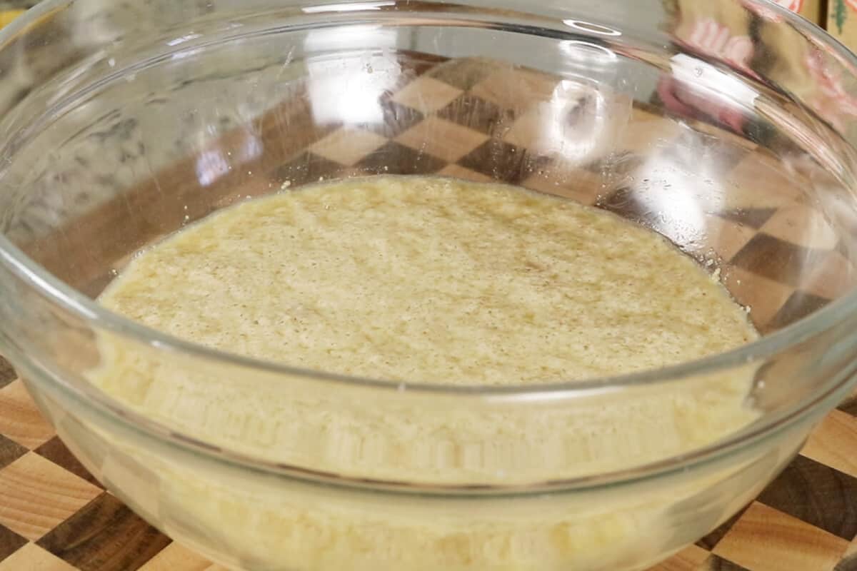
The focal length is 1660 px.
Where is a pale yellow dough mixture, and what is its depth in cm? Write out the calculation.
Pixel: (430, 285)
Endpoints: (121, 275), (744, 316)
Size in pixels = sqrt((744 - 121)^2 + (316 - 275)^2) = 624 px
Physical size: about 18.5 cm
Distance = focal length * physical size / size in pixels = 1660 * 18.5 / 624 = 49.2 cm
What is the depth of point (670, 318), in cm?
48.7
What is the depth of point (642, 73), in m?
0.532
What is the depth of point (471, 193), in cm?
54.3
